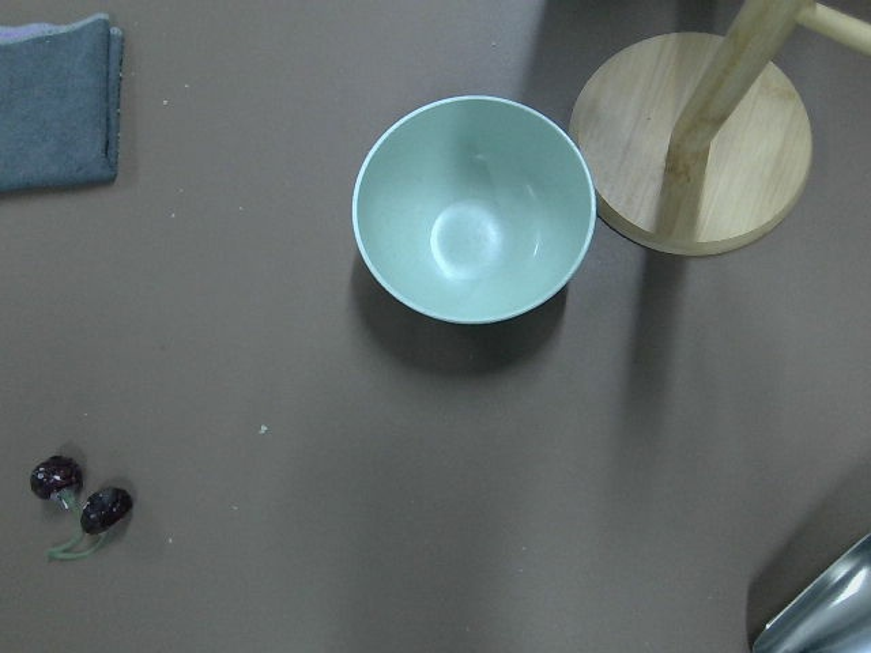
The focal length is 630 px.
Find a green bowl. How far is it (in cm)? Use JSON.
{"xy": [477, 197], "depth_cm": 39.4}
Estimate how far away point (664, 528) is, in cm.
35.6
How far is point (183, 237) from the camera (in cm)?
41.4
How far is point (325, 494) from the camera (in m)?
0.373
